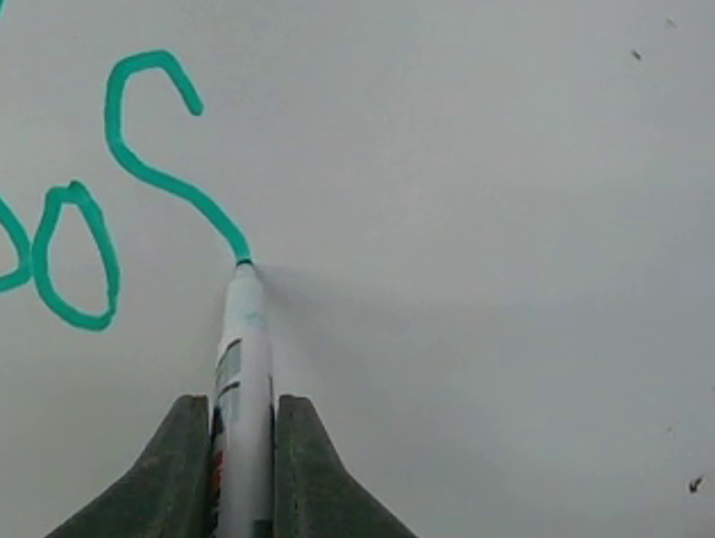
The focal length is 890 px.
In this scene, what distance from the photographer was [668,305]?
20.2cm

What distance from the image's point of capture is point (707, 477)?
219 mm

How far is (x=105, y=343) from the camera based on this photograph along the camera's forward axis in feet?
0.61

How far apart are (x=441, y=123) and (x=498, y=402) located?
6.5cm

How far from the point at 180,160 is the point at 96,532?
0.10 m

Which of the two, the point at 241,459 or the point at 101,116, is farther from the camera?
the point at 101,116

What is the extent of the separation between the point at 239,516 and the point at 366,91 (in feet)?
0.32

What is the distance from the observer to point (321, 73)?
0.17 meters

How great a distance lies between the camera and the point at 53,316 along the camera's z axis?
0.18m

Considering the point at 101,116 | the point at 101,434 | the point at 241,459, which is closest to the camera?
the point at 241,459

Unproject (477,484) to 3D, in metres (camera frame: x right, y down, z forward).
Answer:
(0.028, 0.051, 0.210)

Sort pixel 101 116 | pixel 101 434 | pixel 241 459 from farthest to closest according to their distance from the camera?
pixel 101 434
pixel 101 116
pixel 241 459

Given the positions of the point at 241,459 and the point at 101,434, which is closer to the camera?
the point at 241,459

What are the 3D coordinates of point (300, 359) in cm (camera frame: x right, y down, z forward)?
(-1.3, 2.0, 19.3)

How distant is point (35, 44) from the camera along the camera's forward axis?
165 millimetres

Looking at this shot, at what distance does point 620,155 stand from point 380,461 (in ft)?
0.28

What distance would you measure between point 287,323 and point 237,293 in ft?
0.06

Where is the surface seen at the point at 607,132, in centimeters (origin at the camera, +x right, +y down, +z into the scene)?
(5.1, -2.8, 18.7)

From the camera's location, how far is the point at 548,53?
0.591 feet

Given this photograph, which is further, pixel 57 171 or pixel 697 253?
pixel 697 253

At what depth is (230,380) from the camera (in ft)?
0.47

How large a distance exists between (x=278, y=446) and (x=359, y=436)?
0.08 meters

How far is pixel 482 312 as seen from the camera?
0.20m
